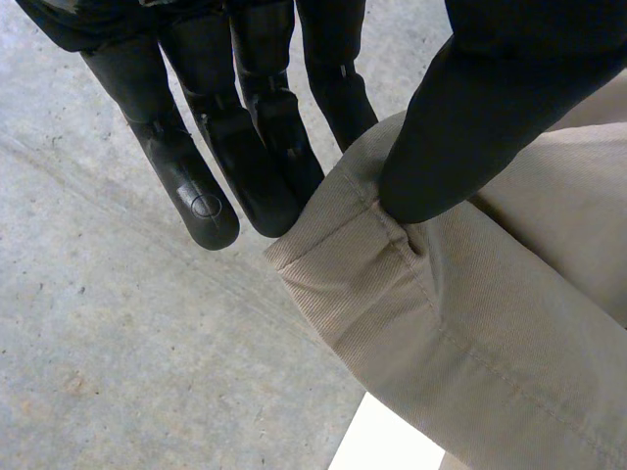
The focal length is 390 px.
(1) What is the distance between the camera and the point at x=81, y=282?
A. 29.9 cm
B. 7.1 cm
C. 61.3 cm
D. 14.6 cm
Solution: C. 61.3 cm
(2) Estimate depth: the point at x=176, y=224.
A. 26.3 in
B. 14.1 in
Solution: A. 26.3 in
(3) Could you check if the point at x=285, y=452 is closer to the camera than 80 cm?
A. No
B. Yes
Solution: B. Yes
